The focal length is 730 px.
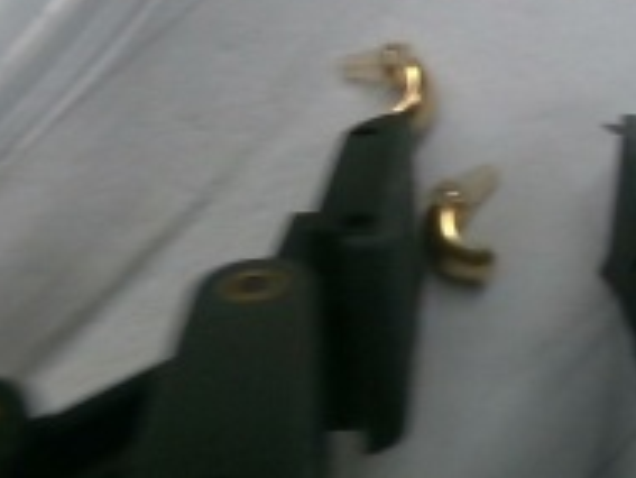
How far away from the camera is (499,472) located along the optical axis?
0.102m

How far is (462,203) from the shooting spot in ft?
0.348

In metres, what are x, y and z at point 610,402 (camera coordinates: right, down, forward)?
(0.042, 0.024, 0.100)

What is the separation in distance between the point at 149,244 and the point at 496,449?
0.059m

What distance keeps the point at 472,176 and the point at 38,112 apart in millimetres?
66

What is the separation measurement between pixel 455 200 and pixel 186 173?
0.133ft

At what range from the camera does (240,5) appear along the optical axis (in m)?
0.118

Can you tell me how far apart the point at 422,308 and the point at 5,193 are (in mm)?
64

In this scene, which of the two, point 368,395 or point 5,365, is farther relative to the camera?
point 5,365

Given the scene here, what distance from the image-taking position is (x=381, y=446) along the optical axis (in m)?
0.085

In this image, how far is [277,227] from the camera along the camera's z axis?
0.367 ft

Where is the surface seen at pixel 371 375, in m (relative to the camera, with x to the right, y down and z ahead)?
(0.006, 0.015, 0.081)

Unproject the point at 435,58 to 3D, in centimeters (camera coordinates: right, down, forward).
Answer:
(1.8, -2.8, 11.2)

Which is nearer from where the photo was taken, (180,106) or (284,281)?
(284,281)

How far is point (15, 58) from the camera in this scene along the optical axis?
0.397 feet

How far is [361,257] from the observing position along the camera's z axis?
0.077m

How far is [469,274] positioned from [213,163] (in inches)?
1.64

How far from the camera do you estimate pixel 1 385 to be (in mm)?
67

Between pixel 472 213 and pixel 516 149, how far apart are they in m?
0.012

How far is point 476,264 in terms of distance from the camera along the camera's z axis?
0.340 ft

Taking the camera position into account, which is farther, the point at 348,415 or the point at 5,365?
the point at 5,365
